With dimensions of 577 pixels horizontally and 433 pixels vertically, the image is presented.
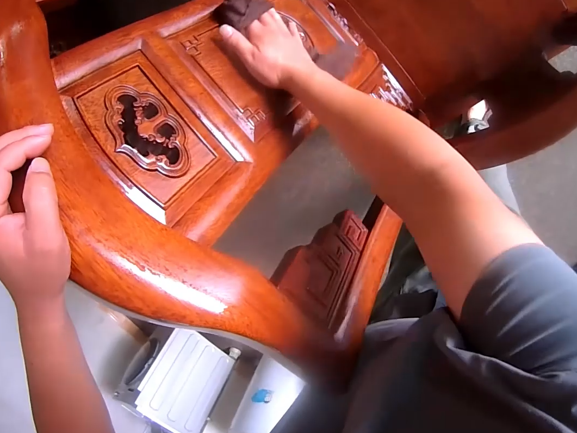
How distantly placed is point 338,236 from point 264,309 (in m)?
0.158

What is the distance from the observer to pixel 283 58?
38.4 centimetres

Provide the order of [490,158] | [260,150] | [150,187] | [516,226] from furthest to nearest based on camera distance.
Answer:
[490,158], [260,150], [150,187], [516,226]

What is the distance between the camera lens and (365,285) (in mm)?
417

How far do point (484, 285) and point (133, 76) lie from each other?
371 millimetres

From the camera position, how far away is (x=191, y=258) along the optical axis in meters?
0.282

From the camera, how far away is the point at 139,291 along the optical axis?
9.69 inches

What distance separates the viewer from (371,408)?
20.8cm

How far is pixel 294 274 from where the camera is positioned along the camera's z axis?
13.89 inches

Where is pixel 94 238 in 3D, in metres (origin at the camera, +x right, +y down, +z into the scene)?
(-0.154, 0.020, 0.235)

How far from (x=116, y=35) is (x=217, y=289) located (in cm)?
28.9

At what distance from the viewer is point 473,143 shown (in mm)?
476

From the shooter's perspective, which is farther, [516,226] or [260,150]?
[260,150]

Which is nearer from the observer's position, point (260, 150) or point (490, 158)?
point (260, 150)

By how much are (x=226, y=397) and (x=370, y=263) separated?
6.617 feet

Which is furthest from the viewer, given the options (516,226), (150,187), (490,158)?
(490,158)

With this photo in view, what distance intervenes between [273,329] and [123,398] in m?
2.170

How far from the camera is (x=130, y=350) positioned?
2.521m

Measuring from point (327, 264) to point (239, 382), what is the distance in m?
1.967

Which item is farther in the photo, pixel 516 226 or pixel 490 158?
pixel 490 158

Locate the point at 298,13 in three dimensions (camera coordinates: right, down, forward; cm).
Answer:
(1.1, -34.6, 50.1)

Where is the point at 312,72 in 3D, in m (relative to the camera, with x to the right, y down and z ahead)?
(0.028, -0.173, 0.379)

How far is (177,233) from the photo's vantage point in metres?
0.284
